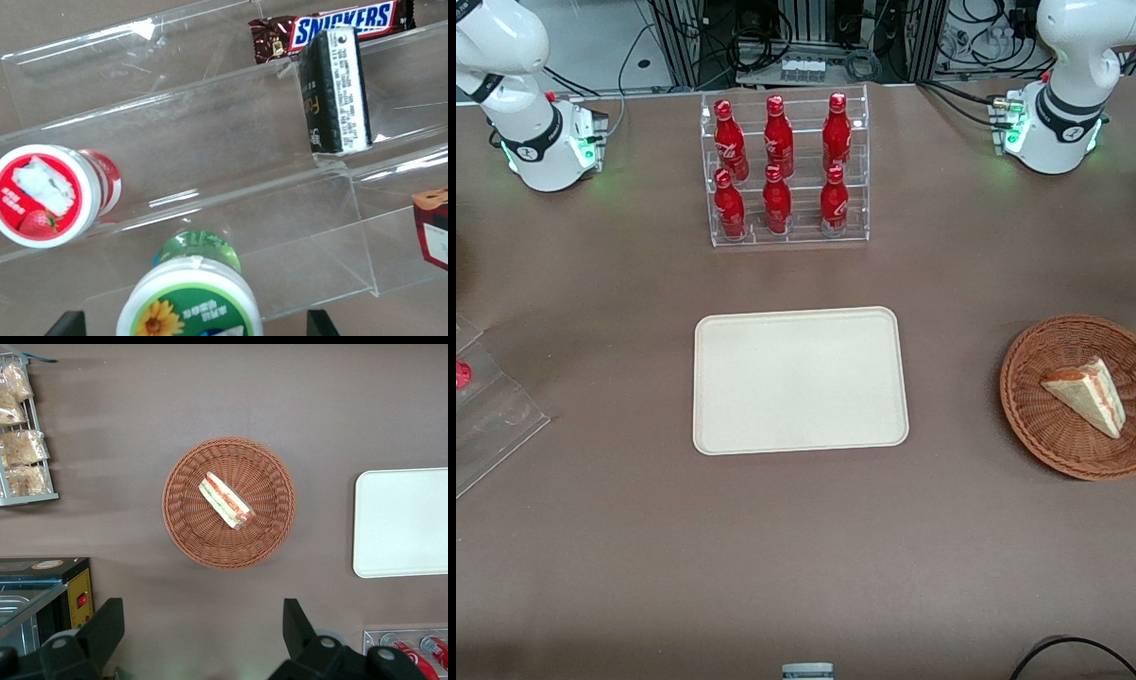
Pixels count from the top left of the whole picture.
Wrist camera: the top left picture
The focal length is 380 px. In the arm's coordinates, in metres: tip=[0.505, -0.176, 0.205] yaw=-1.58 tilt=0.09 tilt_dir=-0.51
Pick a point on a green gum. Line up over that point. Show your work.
Green gum: pixel (190, 332)
Going straight down, the gripper lands at: (198, 314)
Gap right in the image ≈ -0.003 m
Gap up in the image ≈ 0.001 m
Image right, in the arm's axes = (cos(yaw), sin(yaw)) = (cos(-1.58), sin(-1.58)) = (-0.009, -1.000)
Image up, in the arm's axes = (-sin(yaw), cos(yaw)) = (1.000, -0.009)
Move = gap right × image right + gap up × image up = -0.003 × (-0.009, -1.000) + 0.001 × (1.000, -0.009) = (0.001, 0.003) m
New position = tip + move = (0.505, -0.176) + (0.001, 0.003) = (0.506, -0.173) m
Length of the move = √(0.001² + 0.003²) = 0.003 m
Lined up before moving (within 0.02 m)? 0.003 < 0.02, so yes
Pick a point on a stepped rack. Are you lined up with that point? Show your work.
Stepped rack: pixel (198, 134)
Going straight down, the gripper lands at: (198, 314)
Gap right in the image ≈ -0.003 m
Gap up in the image ≈ 0.091 m
Image right, in the arm's axes = (cos(yaw), sin(yaw)) = (cos(-1.58), sin(-1.58)) = (-0.009, -1.000)
Image up, in the arm's axes = (-sin(yaw), cos(yaw)) = (1.000, -0.009)
Move = gap right × image right + gap up × image up = -0.003 × (-0.009, -1.000) + 0.091 × (1.000, -0.009) = (0.091, 0.002) m
New position = tip + move = (0.505, -0.176) + (0.091, 0.002) = (0.596, -0.174) m
Length of the move = √(0.091² + 0.002²) = 0.091 m
Lined up (within 0.02 m)? 0.091 ≥ 0.02, so no
